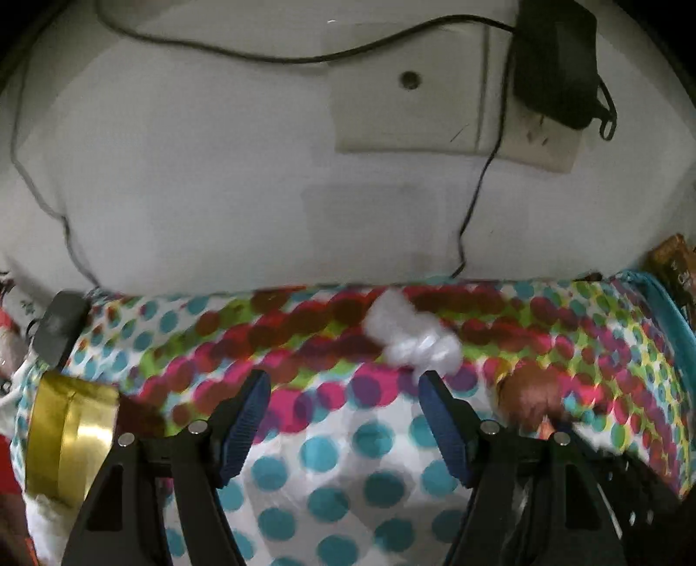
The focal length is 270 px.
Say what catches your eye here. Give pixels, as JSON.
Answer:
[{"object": "gold box", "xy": [70, 440]}]

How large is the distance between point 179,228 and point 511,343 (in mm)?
273

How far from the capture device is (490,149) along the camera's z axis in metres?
0.123

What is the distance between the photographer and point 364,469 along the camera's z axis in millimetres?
136

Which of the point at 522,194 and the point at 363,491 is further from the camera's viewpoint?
the point at 522,194

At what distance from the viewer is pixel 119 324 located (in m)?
0.214

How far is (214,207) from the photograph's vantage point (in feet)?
0.534

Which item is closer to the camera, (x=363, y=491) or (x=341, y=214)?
(x=363, y=491)

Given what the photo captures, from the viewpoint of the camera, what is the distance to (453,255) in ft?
0.653

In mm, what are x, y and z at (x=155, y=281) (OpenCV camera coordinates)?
(-190, -19, 220)

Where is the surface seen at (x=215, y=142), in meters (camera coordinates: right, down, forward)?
(-0.076, -0.095, 0.126)

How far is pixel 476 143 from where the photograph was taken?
0.398 ft

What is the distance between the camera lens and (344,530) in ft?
0.366

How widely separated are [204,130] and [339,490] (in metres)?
0.227

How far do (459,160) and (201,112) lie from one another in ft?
0.517

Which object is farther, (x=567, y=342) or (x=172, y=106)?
(x=567, y=342)

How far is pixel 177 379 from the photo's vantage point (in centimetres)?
17.7

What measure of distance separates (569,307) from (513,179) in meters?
0.142
